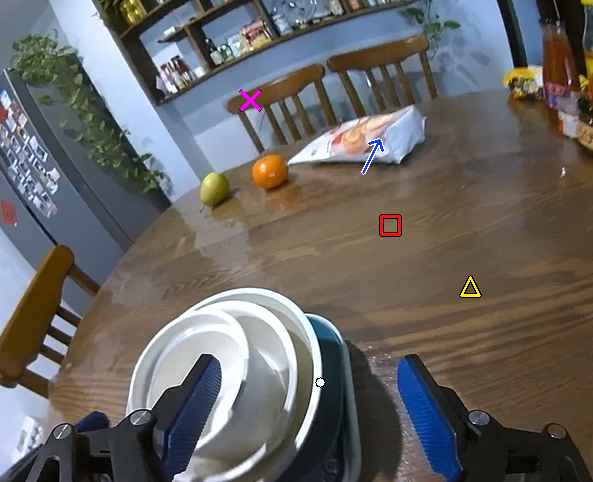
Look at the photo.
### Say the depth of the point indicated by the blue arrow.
36.4cm

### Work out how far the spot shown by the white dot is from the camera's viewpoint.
11.9cm

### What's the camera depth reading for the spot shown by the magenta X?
115.5cm

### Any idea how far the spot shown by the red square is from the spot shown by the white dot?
21.1cm

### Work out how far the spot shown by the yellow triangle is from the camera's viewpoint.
19.8cm

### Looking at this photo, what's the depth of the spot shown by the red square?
29.5cm

